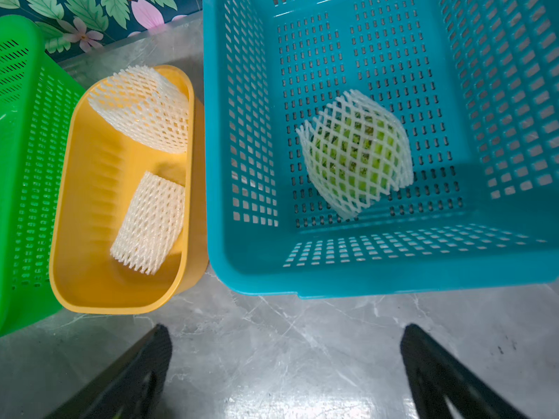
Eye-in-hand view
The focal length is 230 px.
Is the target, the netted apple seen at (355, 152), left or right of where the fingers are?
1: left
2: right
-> 2
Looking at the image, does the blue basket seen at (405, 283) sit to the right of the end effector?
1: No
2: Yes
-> 2
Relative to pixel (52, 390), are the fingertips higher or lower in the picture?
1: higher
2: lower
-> 1
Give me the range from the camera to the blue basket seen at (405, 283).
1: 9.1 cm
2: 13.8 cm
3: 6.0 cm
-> 2
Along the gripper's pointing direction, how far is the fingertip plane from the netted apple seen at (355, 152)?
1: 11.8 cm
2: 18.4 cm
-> 1
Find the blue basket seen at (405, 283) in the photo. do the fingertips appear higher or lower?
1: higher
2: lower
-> 2
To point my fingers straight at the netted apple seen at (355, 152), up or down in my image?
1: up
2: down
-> 1
